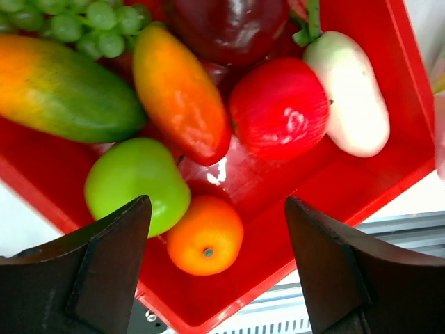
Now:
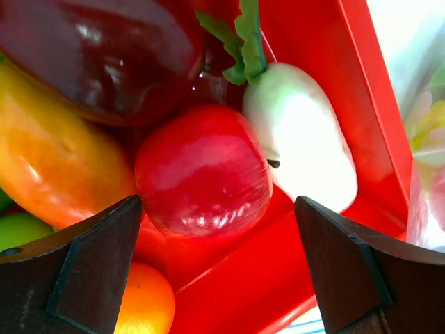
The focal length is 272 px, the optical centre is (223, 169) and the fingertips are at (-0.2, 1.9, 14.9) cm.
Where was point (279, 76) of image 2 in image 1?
[331, 39]
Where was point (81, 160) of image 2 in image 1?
[201, 88]
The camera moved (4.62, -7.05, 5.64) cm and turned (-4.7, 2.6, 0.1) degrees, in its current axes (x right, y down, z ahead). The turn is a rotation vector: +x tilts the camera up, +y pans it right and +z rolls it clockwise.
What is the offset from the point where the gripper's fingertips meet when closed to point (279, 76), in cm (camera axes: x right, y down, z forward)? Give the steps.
Match in image 1: (331, 39)
Lens distortion: small
With the camera's turn undone = (331, 39) rotated by (4.7, -2.6, -0.1) degrees = (321, 13)
Disparity in y = 13 - 76 = -63 px
Pixels from centre = 13 - 169 = -156 px
Depth = (focal length * move down - pixels from centre * move ahead) / disparity = (272 * (-7.05) - (-156) * 5.64) / (-63) = (-1917.6 - (-879.84)) / (-63) = -1037.76 / (-63) = 16.5 cm
Right of the camera = (x - centre x) * depth / focal length = (279 - 223) * 16.5 / 272 = 3.4 cm
Down from the camera = (y - centre y) * depth / focal length = (76 - 169) * 16.5 / 272 = -5.6 cm
Offset = (right, down, depth) - fingertips = (3.4, -5.6, 16.5) - (-0.2, 1.9, 14.9) = (3.6, -7.5, 1.6) cm
Between the fingers? no
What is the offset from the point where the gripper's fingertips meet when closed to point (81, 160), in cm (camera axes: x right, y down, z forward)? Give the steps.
Match in image 1: (201, 88)
Lens distortion: small
With the camera's turn undone = (201, 88) rotated by (4.7, -2.6, -0.1) degrees = (188, 63)
Disparity in x = 188 - 81 = 107 px
Pixels from centre = 188 - 223 = -35 px
Depth = (focal length * move right - pixels from centre * move ahead) / disparity = (272 * 4.62 - (-35) * 5.64) / 107 = (1256.64 - (-197.4)) / 107 = 1454.04 / 107 = 13.6 cm
Right of the camera = (x - centre x) * depth / focal length = (81 - 223) * 13.6 / 272 = -7.1 cm
Down from the camera = (y - centre y) * depth / focal length = (160 - 169) * 13.6 / 272 = -0.4 cm
Offset = (right, down, depth) - fingertips = (-7.1, -0.4, 13.6) - (-0.2, 1.9, 14.9) = (-6.9, -2.3, -1.3) cm
Between the fingers? no
